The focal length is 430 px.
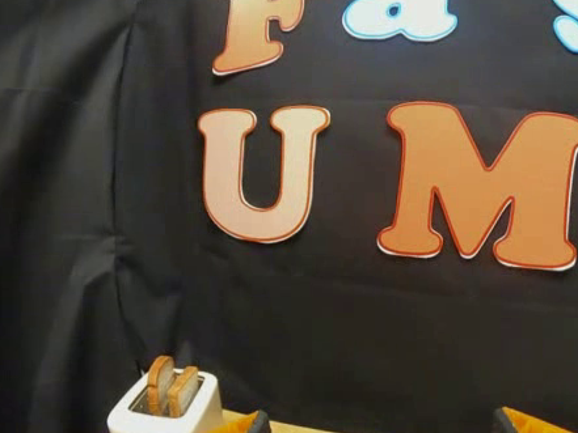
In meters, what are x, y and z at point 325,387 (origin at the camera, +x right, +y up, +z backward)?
(0.067, -0.435, -0.882)

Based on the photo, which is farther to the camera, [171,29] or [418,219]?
[171,29]

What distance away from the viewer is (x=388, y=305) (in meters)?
0.807

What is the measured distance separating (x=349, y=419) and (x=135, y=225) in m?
0.726

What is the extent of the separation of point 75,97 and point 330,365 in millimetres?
932

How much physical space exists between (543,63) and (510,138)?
7.29 inches

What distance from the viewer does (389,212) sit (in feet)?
2.598

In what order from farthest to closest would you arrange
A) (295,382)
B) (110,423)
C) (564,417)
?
1. (295,382)
2. (564,417)
3. (110,423)

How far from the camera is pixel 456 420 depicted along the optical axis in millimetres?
754

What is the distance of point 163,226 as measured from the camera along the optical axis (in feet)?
3.403

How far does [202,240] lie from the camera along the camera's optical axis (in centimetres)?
99.3

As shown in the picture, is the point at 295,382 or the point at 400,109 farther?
the point at 295,382

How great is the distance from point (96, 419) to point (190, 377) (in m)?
0.629

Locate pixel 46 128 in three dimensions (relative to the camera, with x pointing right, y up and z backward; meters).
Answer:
(-0.579, 0.236, -0.874)

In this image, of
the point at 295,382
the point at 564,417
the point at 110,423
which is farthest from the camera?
the point at 295,382

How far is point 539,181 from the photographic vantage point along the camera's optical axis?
0.667m

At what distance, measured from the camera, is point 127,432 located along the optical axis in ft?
1.517

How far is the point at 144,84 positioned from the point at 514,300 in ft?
3.292

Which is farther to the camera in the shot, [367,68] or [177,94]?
[177,94]

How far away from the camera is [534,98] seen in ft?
2.171

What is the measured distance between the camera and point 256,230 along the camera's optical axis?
919 mm

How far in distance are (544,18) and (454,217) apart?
1.621ft

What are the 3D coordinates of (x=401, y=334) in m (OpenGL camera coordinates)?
(0.217, -0.269, -0.799)
